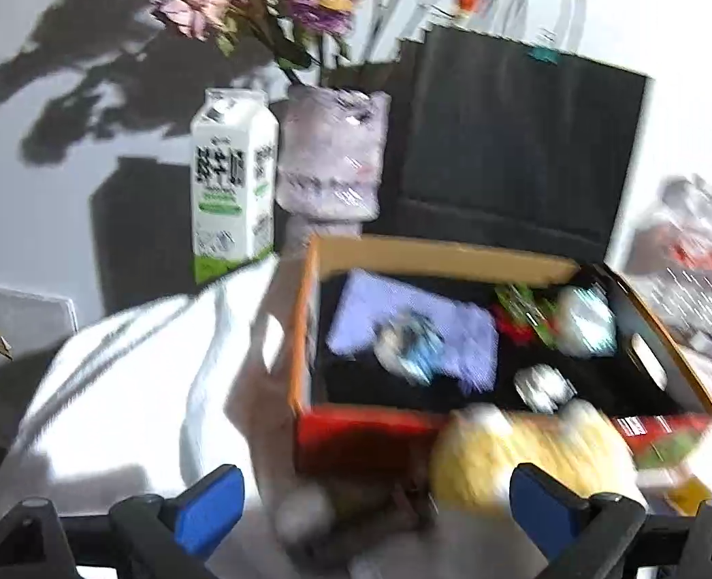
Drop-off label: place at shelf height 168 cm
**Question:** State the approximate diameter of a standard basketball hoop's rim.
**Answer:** About 46 cm (18 inches)

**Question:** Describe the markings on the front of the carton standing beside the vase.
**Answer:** It has large black Chinese characters on a white background, with green areas below them.

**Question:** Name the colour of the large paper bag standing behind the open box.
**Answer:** Black

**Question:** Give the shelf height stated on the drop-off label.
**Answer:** 168 cm

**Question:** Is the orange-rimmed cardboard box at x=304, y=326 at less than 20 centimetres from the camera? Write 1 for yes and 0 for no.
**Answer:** 0

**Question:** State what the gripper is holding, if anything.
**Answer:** The gripper's jaws are open and don't appear to be holding anything.

